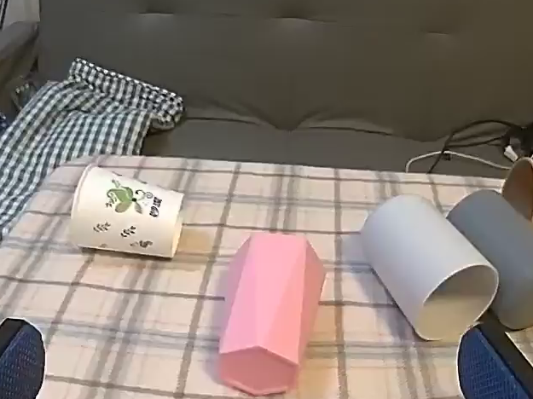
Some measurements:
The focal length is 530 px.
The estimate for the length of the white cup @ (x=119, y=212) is 8.5 centimetres.
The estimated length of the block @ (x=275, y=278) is 10.9 centimetres.
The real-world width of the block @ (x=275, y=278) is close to 5.5 centimetres.
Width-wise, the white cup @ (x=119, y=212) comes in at 5.8 centimetres.
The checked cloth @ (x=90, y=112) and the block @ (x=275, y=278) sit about 76.0 centimetres from each other.
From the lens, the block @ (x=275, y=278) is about 32.8 centimetres away.
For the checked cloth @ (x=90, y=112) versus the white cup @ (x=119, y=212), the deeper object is the checked cloth.
